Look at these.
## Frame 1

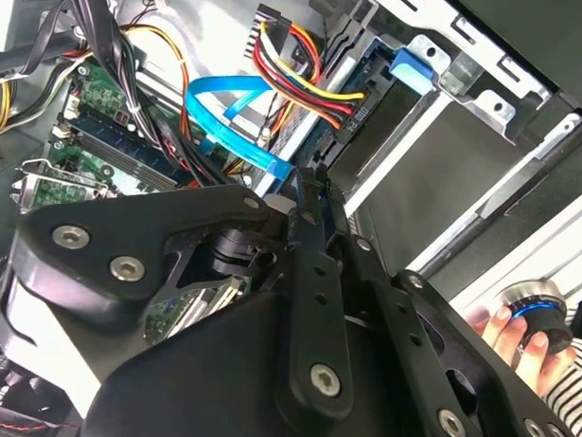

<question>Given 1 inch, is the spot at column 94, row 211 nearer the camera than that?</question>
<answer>No</answer>
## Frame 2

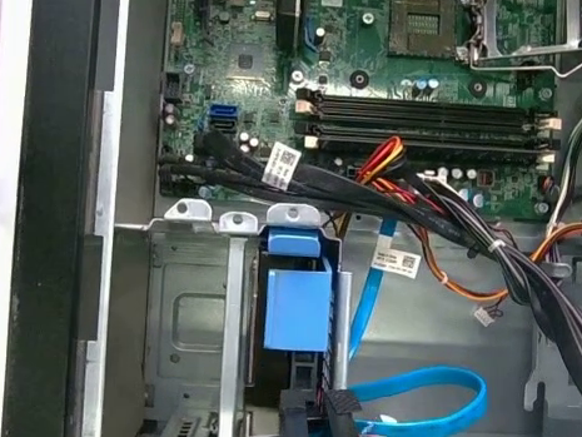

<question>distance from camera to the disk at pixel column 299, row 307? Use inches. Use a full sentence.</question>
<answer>Seen from the camera, the disk at pixel column 299, row 307 lies at a depth of 6.4 inches.</answer>
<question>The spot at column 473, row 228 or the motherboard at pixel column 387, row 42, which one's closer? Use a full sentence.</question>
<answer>Of the motherboard at pixel column 387, row 42 and the spot at column 473, row 228, nearest the camera position is the spot at column 473, row 228.</answer>
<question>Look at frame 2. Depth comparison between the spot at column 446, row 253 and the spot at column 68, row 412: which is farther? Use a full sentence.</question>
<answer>Comparing the spot at column 446, row 253 with the spot at column 68, row 412, the object at greater depth is the spot at column 446, row 253.</answer>
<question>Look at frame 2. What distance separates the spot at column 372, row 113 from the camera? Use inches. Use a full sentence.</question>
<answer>Relative to the camera, the spot at column 372, row 113 sits at a depth of 11.8 inches.</answer>
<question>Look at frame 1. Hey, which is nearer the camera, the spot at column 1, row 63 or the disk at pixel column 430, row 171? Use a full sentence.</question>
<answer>Out of the spot at column 1, row 63 and the disk at pixel column 430, row 171, closest to the camera is the spot at column 1, row 63.</answer>
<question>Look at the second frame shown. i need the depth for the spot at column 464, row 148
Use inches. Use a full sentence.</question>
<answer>In camera coordinates, the spot at column 464, row 148 has a depth of 10.9 inches.</answer>
